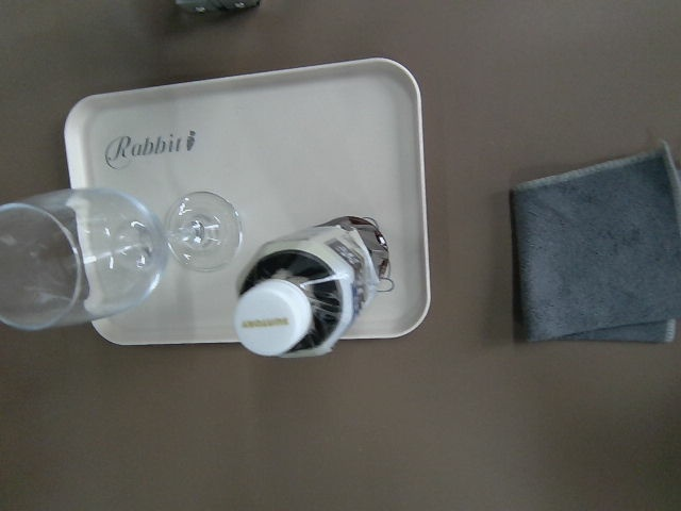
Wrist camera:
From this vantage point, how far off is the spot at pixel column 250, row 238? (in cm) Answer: About 42.5 cm.
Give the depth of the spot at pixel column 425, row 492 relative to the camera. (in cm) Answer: About 42.7 cm.
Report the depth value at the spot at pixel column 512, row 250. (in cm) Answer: About 38.9 cm.
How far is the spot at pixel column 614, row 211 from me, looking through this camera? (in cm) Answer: About 36.6 cm.
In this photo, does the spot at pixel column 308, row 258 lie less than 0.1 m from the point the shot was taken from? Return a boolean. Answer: False
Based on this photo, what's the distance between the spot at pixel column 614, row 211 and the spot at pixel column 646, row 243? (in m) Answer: About 0.033 m.
